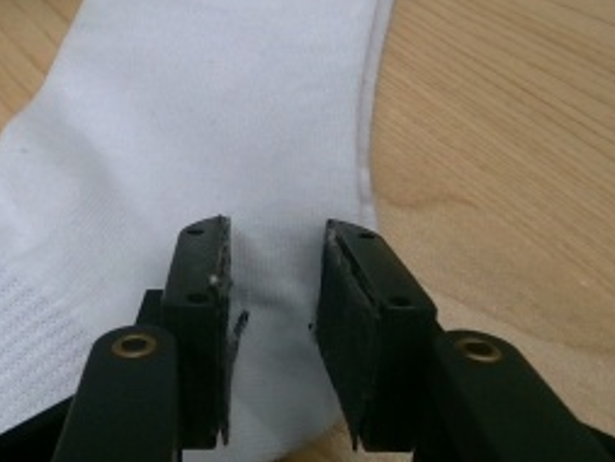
The spot at (494, 149) lies at a distance from the sock at pixel (205, 115) of about 7cm.
The spot at (494, 149) sits 14cm from the camera.
The distance from the camera to the sock at pixel (205, 115) is 13cm.
A straight line from the spot at (606, 341) to the spot at (237, 47) would be 11cm long.
